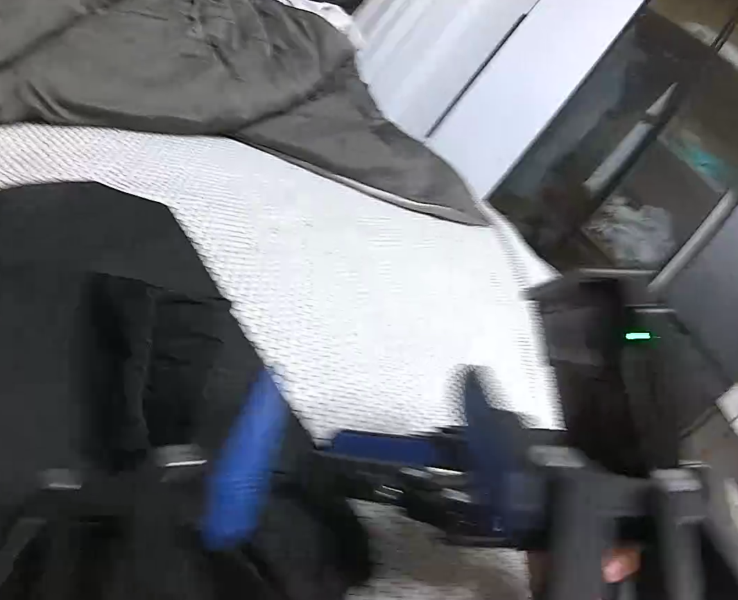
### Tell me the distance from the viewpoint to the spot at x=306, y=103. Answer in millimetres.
586 millimetres

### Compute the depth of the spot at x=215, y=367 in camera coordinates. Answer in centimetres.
23.8 centimetres

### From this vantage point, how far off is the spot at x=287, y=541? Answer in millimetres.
195 millimetres

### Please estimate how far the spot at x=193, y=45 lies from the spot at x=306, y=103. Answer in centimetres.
20.2 centimetres

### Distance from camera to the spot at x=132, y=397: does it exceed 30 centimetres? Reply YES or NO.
NO

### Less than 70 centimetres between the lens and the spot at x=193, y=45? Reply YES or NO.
YES

